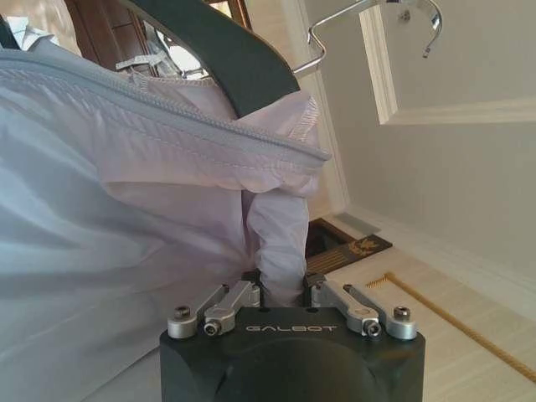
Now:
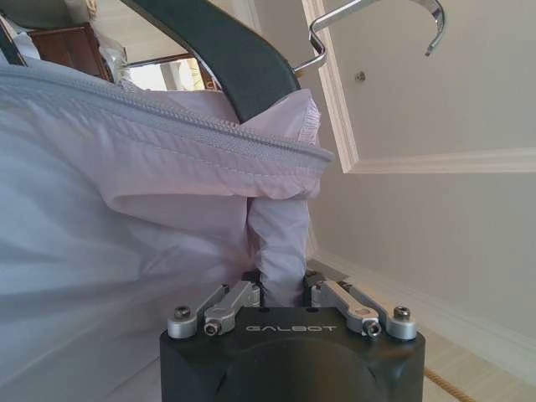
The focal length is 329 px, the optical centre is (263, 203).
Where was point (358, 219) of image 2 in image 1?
[394, 172]
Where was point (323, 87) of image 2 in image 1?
[363, 30]
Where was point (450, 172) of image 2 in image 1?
[498, 122]
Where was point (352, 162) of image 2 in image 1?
[390, 112]
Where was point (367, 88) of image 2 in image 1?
[411, 29]
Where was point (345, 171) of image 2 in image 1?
[382, 122]
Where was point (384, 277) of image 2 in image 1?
[418, 231]
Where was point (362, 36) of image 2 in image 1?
out of view
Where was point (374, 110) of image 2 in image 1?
[418, 54]
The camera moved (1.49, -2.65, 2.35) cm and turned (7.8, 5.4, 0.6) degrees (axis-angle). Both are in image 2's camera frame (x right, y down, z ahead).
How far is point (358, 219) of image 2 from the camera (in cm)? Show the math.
In image 1: (394, 172)
Lens distortion: small
With the camera's turn undone = (394, 172) rotated by (-7.8, -5.4, -0.6) degrees = (359, 216)
Disparity in y = 216 - 219 = -3 px, too small to triangulate
Depth ≈ 296.8 cm
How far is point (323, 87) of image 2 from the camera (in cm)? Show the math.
In image 1: (363, 30)
Lens distortion: small
With the camera's turn undone = (363, 30) rotated by (-7.8, -5.4, -0.6) degrees = (324, 86)
Disparity in x = 324 - 323 = 1 px, too small to triangulate
Depth ≈ 279.1 cm
